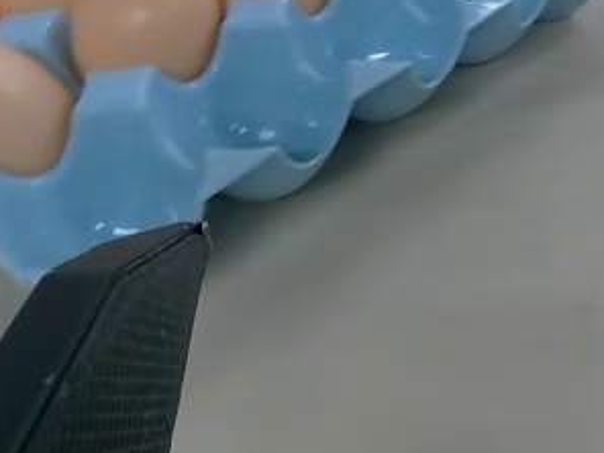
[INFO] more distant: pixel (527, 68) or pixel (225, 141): pixel (527, 68)
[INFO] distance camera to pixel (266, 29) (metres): 0.203
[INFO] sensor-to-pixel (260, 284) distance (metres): 0.195
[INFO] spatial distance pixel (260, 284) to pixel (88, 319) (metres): 0.123
